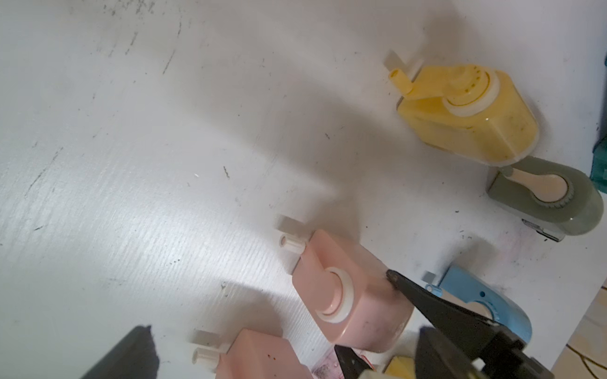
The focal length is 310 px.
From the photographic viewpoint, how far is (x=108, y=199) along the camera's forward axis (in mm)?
193

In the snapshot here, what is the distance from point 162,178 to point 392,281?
176 millimetres

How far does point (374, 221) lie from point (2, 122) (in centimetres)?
28.2

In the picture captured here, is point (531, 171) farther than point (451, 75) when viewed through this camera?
Yes

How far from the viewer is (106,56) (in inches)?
6.57

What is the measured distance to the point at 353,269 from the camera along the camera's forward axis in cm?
22.8

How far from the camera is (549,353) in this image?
2.109ft

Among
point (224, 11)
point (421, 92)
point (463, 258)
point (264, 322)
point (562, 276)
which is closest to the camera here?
point (224, 11)

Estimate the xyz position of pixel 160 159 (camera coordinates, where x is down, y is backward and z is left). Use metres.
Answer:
(-0.019, -0.200, 0.094)

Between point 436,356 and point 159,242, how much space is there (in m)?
0.19

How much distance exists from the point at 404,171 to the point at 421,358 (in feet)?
0.74

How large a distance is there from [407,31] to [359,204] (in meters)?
0.14

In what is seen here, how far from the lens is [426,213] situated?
343 mm

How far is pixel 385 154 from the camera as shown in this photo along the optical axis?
287 mm

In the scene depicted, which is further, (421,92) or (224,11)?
(421,92)

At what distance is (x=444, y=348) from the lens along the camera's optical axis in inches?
3.48

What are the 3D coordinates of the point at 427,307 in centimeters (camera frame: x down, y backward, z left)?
(7.7, -23.5, -8.7)

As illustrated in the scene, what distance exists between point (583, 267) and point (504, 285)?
0.23 m

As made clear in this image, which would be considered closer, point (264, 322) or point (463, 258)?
point (264, 322)

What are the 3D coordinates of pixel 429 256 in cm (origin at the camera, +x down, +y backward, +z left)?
(6.9, -36.9, -14.1)

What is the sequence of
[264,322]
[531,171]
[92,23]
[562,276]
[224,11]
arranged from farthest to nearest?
[562,276] → [531,171] → [264,322] → [224,11] → [92,23]

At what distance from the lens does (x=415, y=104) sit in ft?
0.83

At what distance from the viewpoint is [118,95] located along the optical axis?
17.6cm
